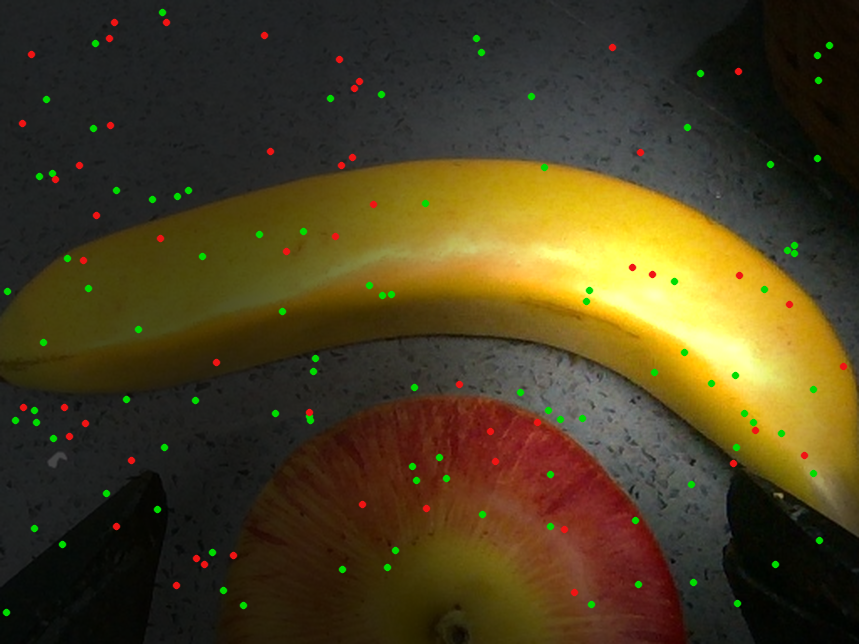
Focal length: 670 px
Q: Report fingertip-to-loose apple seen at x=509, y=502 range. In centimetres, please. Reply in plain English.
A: 1.9 centimeters in a straight line.
